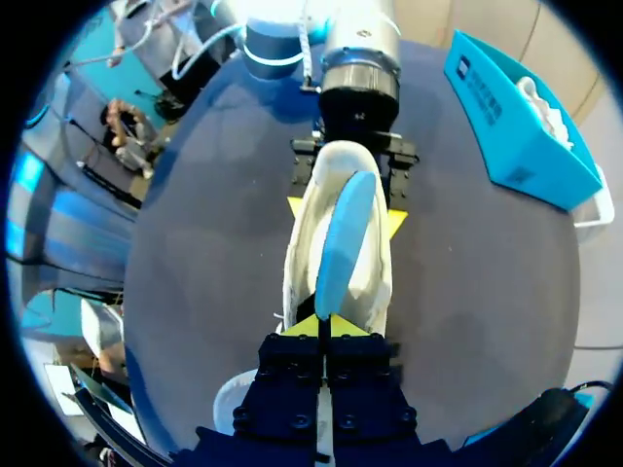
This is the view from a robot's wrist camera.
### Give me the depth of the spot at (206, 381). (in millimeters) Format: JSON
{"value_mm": 201}

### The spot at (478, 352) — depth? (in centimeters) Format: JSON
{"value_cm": 18.1}

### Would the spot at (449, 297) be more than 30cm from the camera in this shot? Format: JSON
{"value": false}

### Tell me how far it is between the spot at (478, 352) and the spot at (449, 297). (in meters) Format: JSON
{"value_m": 0.097}

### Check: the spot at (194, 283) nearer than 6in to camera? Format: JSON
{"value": false}

